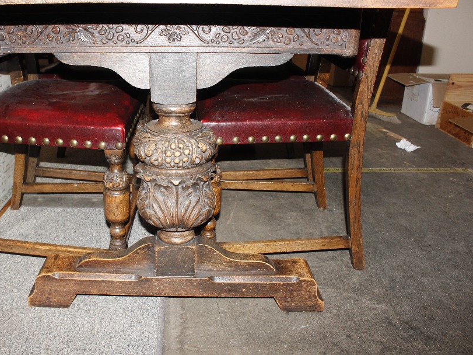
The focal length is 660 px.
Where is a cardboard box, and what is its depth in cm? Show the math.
Position in the image: (422, 95)
Opposite edges: (415, 73), (431, 124)
Apparent size = √((431 − 415)² + (124 − 73)²) = 53 px
Real size ≈ 25.2 cm
Depth = focal length × real size / apparent size = 660 × 25.2 / 53 = 313.8 cm
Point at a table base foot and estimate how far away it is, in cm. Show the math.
Position in the image: (182, 281)
Opposite edges: (39, 274), (312, 278)
Apparent size = √((312 − 39)² + (278 − 274)²) = 273 px
Real size ≈ 65.2 cm
Depth = focal length × real size / apparent size = 660 × 65.2 / 273 = 157.6 cm
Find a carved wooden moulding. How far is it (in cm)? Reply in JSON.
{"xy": [168, 38], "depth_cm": 137.2}
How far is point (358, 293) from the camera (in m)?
1.654
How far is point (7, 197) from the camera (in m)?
2.095
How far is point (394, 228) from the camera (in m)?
1.976
